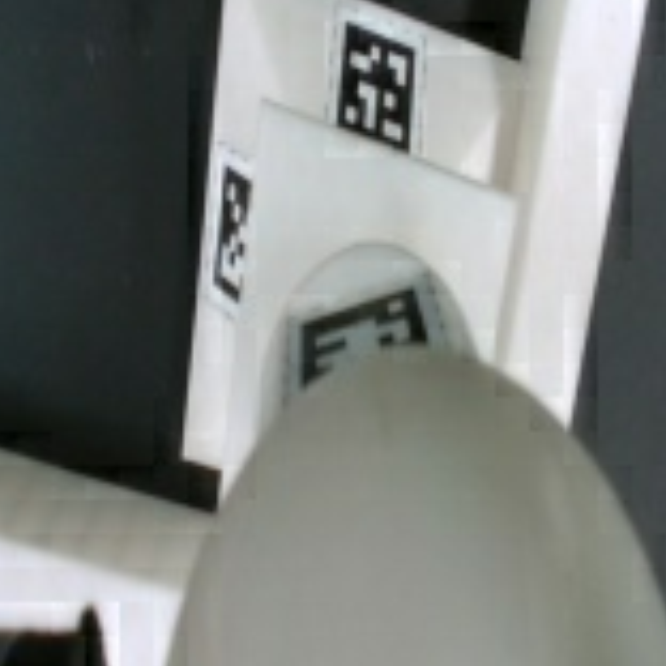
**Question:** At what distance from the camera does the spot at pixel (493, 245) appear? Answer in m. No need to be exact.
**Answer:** roughly 0.14 m

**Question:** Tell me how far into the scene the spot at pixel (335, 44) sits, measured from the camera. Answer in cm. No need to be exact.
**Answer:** roughly 18 cm

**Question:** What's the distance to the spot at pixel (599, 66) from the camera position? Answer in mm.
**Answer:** roughly 168 mm

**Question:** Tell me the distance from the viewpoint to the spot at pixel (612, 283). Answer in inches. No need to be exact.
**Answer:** roughly 8 in

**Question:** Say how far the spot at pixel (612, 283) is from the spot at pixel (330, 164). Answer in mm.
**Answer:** roughly 114 mm

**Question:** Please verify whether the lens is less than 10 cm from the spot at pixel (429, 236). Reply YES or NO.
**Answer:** NO

